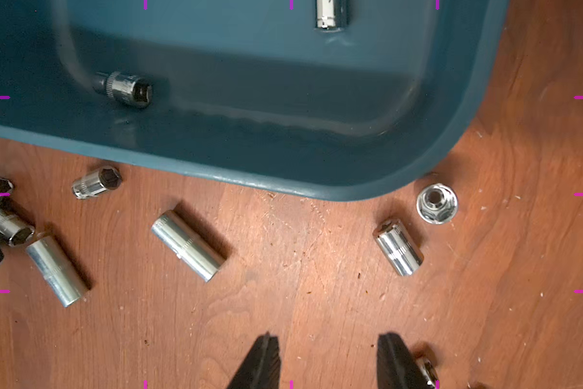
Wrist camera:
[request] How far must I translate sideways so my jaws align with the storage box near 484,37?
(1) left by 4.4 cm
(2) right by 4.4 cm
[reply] (2) right by 4.4 cm
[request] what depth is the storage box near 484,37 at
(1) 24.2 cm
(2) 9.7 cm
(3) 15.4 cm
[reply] (2) 9.7 cm
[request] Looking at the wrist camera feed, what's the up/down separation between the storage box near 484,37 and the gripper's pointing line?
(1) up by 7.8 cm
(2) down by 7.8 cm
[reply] (1) up by 7.8 cm
